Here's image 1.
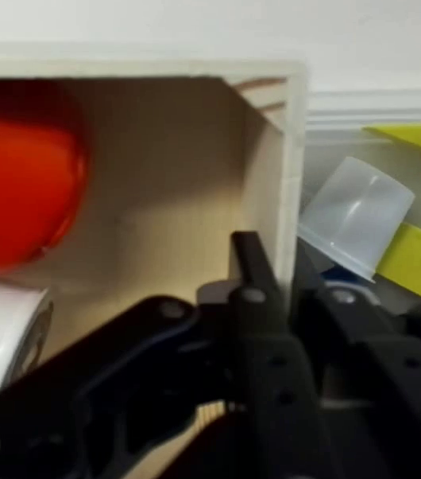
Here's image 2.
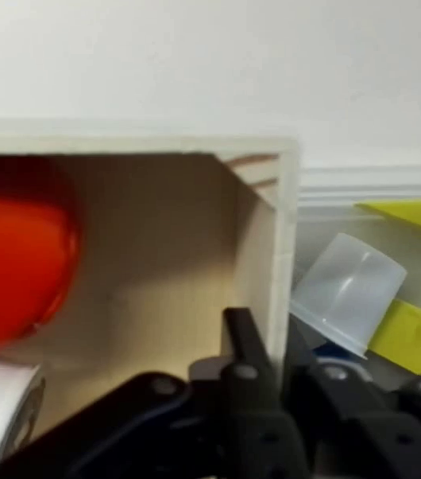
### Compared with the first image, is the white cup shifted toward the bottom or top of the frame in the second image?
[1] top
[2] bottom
[2] bottom

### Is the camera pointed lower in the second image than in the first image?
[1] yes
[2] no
[2] no

